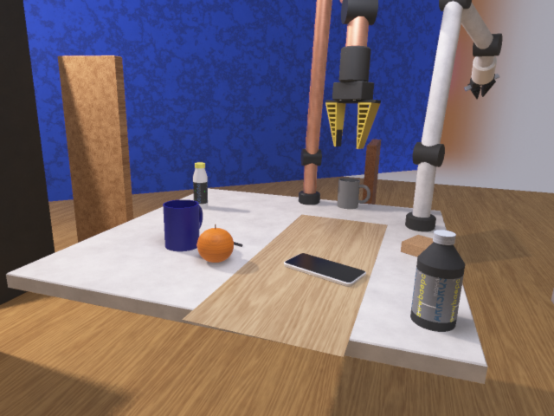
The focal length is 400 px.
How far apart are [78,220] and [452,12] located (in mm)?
2093

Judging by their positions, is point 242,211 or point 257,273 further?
point 242,211

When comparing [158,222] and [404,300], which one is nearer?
[404,300]

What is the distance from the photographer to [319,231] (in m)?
1.034

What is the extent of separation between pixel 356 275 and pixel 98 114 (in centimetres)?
179.2

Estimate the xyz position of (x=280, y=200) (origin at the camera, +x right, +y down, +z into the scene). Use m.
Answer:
(0.010, -0.024, 1.341)

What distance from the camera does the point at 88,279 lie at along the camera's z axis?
737 mm

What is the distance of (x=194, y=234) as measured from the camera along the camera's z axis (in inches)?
34.91

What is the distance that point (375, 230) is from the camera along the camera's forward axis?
1060 millimetres

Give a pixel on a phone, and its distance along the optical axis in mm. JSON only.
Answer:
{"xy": [325, 269], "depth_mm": 783}

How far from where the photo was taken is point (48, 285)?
2.386ft

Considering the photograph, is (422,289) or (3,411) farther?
(3,411)

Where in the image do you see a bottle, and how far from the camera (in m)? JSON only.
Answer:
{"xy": [438, 284], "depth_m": 0.579}

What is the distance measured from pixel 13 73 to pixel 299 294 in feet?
6.152

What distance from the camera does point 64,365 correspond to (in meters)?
1.510

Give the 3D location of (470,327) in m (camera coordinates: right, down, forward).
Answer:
(0.292, 0.180, 0.612)

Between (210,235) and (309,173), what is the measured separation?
0.559 metres

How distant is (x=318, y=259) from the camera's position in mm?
833

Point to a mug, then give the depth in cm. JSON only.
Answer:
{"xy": [182, 224], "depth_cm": 86.5}

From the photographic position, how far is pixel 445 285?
1.894 ft
